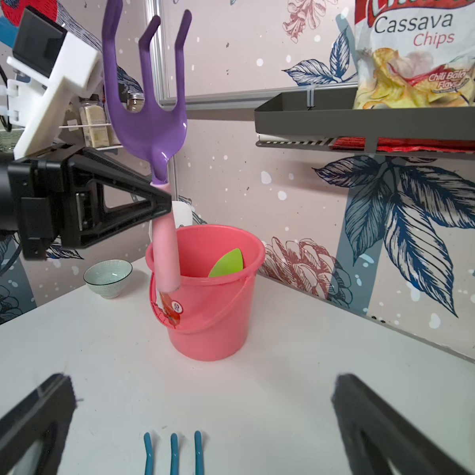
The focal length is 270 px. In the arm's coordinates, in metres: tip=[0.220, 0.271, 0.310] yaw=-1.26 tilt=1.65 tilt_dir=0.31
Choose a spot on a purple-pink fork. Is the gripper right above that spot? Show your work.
Purple-pink fork: at (151, 131)
Where the gripper would land: below the image
Error right in the image ≈ -0.045 m
Error up in the image ≈ 0.165 m
Image right, in the arm's axes = (cos(yaw), sin(yaw)) = (cos(-1.26), sin(-1.26)) = (0.306, -0.952)
Image up, in the arm's axes = (-sin(yaw), cos(yaw)) = (0.952, 0.306)
Move = error right × image right + error up × image up = -0.045 × (0.306, -0.952) + 0.165 × (0.952, 0.306) = (0.143, 0.093) m
Goal = tip + move = (0.220, 0.271) + (0.143, 0.093) = (0.363, 0.364) m
Distance to move = √(0.143² + 0.093²) = 0.171 m
Lined up (within 0.02 m)? 0.171 ≥ 0.02, so no
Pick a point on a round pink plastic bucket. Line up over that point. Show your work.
Round pink plastic bucket: at (214, 302)
Where the gripper would land: below the image
Error right in the image ≈ 0.015 m
Error up in the image ≈ 0.272 m
Image right, in the arm's axes = (cos(yaw), sin(yaw)) = (cos(-1.26), sin(-1.26)) = (0.306, -0.952)
Image up, in the arm's axes = (-sin(yaw), cos(yaw)) = (0.952, 0.306)
Move = error right × image right + error up × image up = 0.015 × (0.306, -0.952) + 0.272 × (0.952, 0.306) = (0.264, 0.069) m
Goal = tip + move = (0.220, 0.271) + (0.264, 0.069) = (0.484, 0.340) m
Distance to move = √(0.264² + 0.069²) = 0.273 m
Lined up already (within 0.02 m)? 0.273 ≥ 0.02, so no
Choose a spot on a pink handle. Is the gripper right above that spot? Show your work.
Pink handle: at (164, 226)
Where the gripper would land: below the image
Error right in the image ≈ -0.038 m
Error up in the image ≈ 0.157 m
Image right, in the arm's axes = (cos(yaw), sin(yaw)) = (cos(-1.26), sin(-1.26)) = (0.306, -0.952)
Image up, in the arm's axes = (-sin(yaw), cos(yaw)) = (0.952, 0.306)
Move = error right × image right + error up × image up = -0.038 × (0.306, -0.952) + 0.157 × (0.952, 0.306) = (0.138, 0.084) m
Goal = tip + move = (0.220, 0.271) + (0.138, 0.084) = (0.358, 0.355) m
Distance to move = √(0.138² + 0.084²) = 0.162 m
Lined up (within 0.02 m)? 0.162 ≥ 0.02, so no
